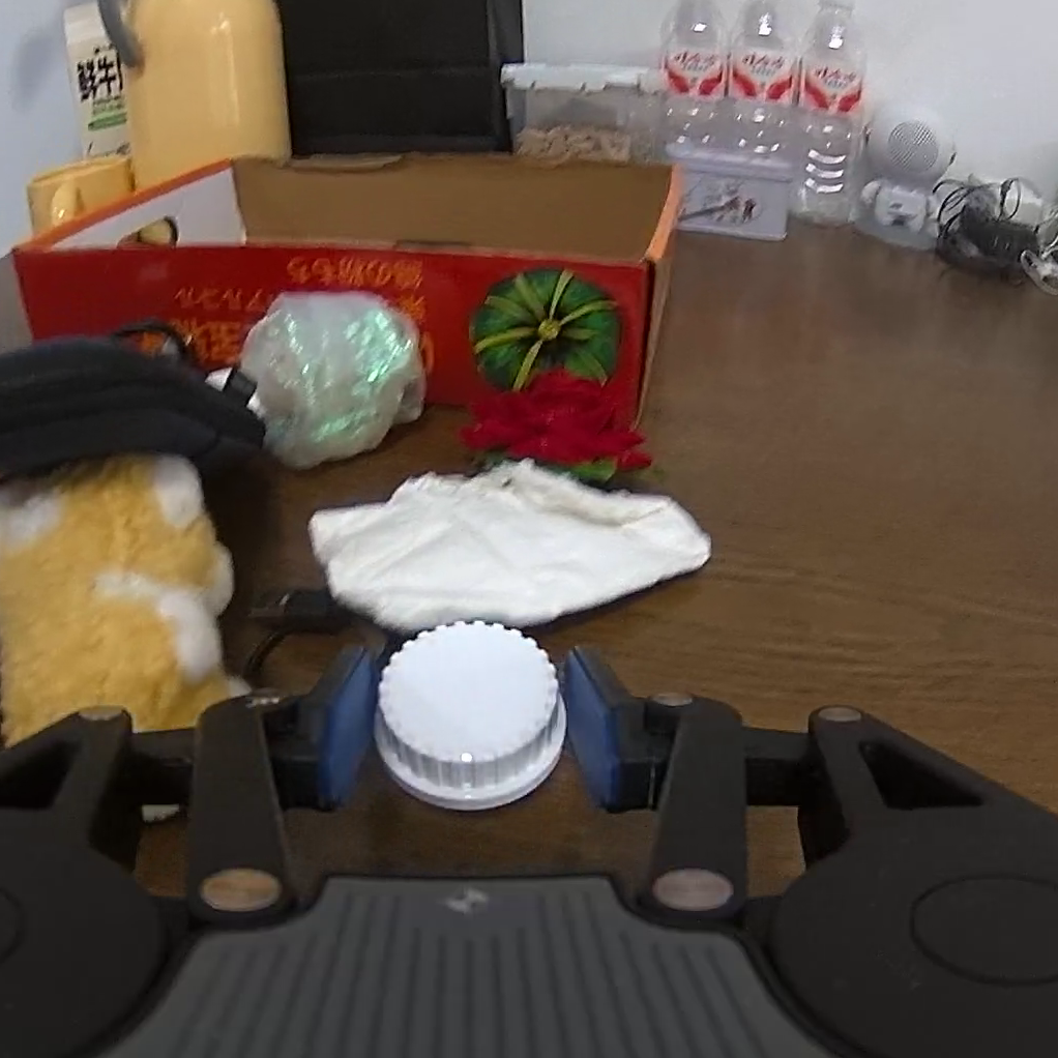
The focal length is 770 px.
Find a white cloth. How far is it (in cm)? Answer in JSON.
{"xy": [518, 546], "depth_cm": 21.7}
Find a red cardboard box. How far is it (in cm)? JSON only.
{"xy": [523, 269], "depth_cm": 28.2}
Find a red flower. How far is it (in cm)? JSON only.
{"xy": [563, 419], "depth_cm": 25.6}
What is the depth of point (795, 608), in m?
0.220
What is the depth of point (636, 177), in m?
0.458
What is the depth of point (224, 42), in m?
0.514
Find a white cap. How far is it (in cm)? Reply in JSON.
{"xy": [471, 718], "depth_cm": 12.6}
